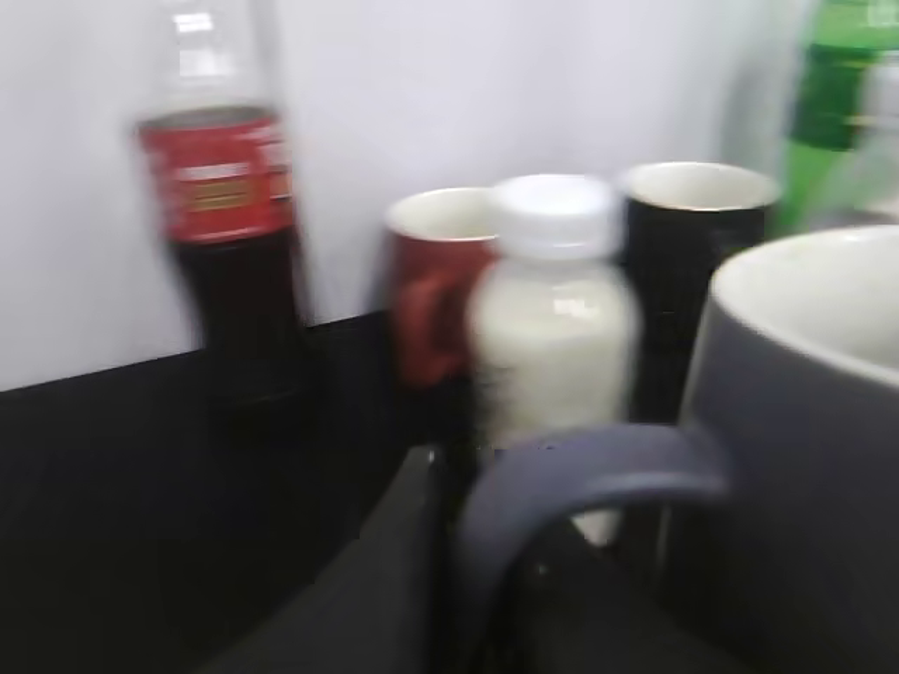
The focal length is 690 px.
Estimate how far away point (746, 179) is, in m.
0.397
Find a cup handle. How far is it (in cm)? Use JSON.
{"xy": [426, 364], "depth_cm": 33.3}
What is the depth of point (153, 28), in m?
0.333
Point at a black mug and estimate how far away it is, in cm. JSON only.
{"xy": [694, 214], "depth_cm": 35.3}
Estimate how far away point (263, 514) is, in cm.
28.7
